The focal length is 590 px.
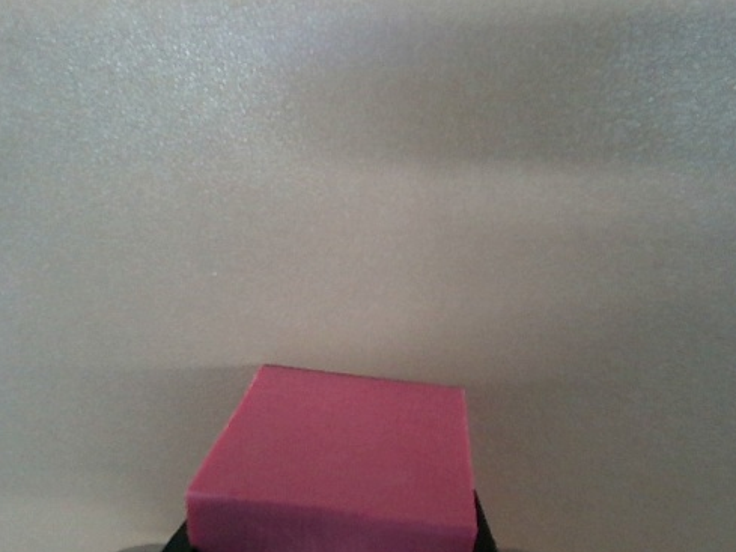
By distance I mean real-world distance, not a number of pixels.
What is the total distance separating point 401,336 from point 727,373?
9.2 cm

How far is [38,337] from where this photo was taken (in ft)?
0.57

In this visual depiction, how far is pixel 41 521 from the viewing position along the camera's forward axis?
0.647 feet

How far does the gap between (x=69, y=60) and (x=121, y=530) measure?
0.15m

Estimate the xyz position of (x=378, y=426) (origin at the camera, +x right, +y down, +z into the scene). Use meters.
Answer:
(0.003, 0.038, 0.144)

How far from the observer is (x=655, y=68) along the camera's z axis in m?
0.14

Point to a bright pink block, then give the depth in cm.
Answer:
[331, 510], 11.5 cm

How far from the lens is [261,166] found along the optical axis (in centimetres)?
15.4

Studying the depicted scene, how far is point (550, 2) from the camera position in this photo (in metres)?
0.14

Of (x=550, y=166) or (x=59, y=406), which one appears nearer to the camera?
(x=550, y=166)

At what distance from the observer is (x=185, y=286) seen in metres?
0.17

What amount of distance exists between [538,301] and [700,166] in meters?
0.05

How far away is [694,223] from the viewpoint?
14.8cm

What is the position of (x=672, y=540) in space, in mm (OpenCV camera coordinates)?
(96, 84, 176)

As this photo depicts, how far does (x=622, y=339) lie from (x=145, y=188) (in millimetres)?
136

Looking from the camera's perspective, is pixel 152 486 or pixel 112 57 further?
pixel 152 486

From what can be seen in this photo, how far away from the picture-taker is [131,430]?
0.598ft

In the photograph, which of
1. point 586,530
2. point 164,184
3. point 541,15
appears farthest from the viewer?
point 586,530
